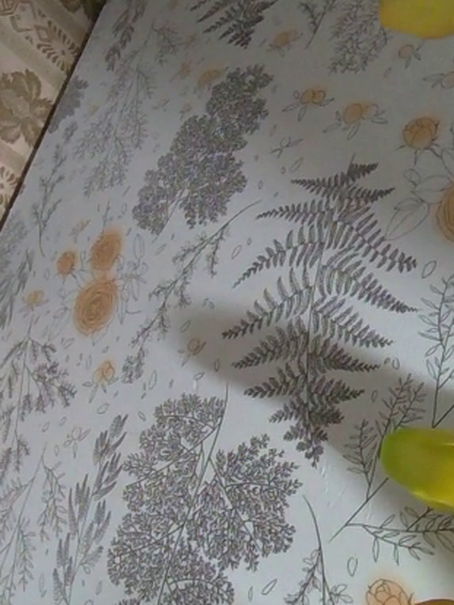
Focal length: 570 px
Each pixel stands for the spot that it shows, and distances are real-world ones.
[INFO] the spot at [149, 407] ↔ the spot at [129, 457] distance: 1 inch.
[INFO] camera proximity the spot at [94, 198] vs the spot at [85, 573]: The spot at [85, 573].
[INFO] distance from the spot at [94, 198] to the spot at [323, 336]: 9 inches.
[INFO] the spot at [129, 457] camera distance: 12 inches.
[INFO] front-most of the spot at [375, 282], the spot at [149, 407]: The spot at [375, 282].
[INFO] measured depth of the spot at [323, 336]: 11 inches.
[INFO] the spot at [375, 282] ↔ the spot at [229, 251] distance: 4 inches.
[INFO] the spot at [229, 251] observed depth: 13 inches.
